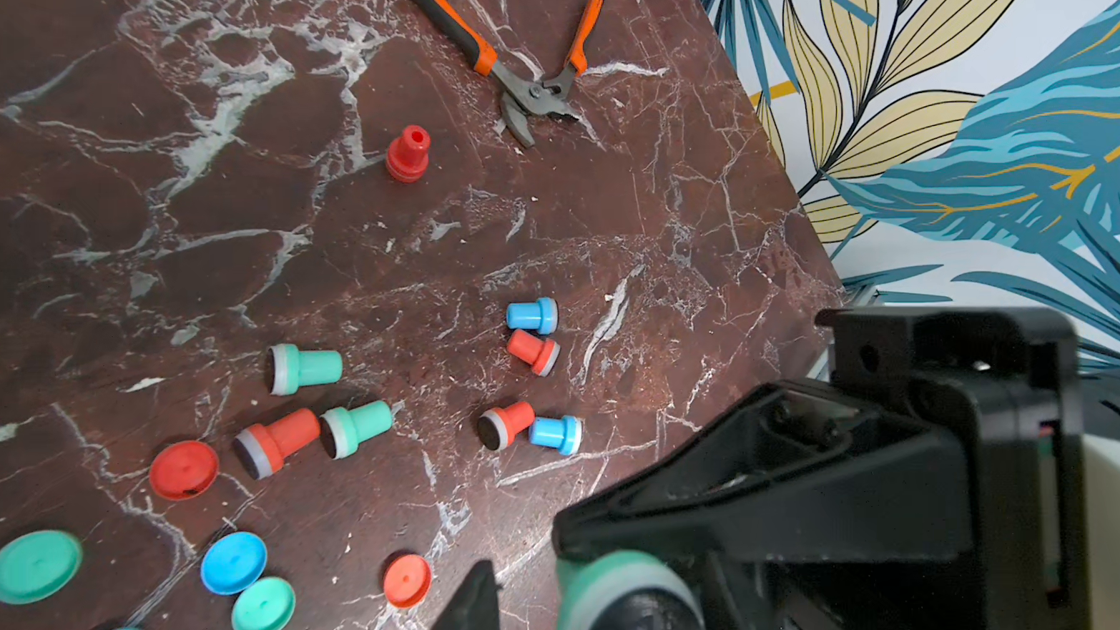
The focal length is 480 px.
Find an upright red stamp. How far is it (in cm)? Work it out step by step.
Pixel: (408, 153)
Edges: (405, 183), (410, 126)
Span in pixels = sqrt((410 - 405)^2 + (183 - 126)^2) = 57 px
Actual span: about 3.8 cm
Depth = focal length * actual span / span in pixels = 480 * 3.8 / 57 = 32.0 cm
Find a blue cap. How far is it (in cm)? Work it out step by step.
Pixel: (233, 561)
Edges: (221, 539), (247, 588)
Span in pixels = sqrt((247 - 221)^2 + (588 - 539)^2) = 55 px
Actual span: about 2.7 cm
Depth = focal length * actual span / span in pixels = 480 * 2.7 / 55 = 23.6 cm
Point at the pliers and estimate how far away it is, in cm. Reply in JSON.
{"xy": [536, 95], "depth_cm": 41.3}
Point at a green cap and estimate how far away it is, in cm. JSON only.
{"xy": [264, 608], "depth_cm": 24.9}
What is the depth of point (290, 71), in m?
0.320
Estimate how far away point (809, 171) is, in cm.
68.4
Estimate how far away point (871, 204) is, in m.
0.647
